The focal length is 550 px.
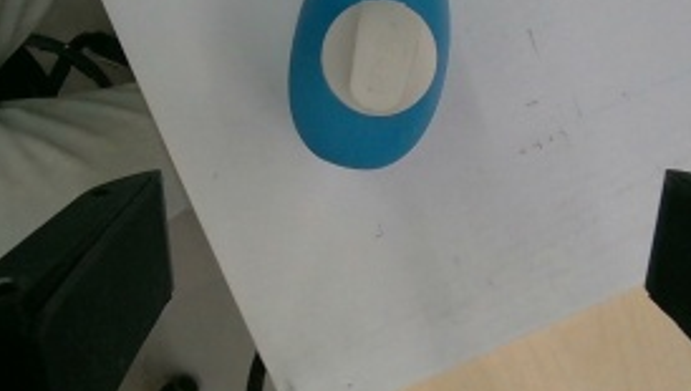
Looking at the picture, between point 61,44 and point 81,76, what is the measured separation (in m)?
0.072

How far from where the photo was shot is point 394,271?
1.160 feet

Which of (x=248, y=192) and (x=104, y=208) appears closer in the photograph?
(x=104, y=208)

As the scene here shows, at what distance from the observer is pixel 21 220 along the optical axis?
0.449m

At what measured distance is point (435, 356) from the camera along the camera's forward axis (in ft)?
1.187

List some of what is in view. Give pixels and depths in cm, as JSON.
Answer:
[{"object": "bottle", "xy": [369, 49], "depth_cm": 14.4}]

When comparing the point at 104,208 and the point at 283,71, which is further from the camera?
the point at 283,71

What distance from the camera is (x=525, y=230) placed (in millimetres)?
354

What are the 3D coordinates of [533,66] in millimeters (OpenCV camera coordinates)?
(119, -82, 341)

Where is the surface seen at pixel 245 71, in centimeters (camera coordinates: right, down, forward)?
(-6.1, -7.6, 33.3)

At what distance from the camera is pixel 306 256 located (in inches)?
13.76

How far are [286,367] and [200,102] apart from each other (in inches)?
6.91

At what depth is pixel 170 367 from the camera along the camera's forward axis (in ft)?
3.372

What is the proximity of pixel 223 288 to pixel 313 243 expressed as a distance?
27.59 inches

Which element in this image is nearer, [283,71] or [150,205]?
[150,205]

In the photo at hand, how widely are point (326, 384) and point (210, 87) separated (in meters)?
0.202

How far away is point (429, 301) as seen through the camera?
357 millimetres

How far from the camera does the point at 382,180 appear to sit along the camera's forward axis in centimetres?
34.6
